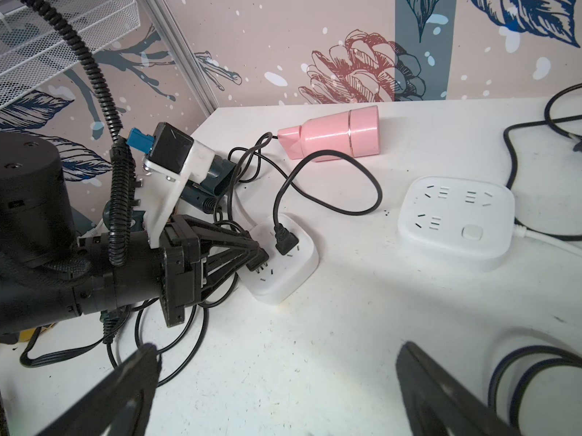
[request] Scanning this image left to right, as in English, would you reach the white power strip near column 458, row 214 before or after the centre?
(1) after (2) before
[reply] (1) after
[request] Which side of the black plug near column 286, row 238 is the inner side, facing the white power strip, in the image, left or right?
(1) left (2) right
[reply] (2) right
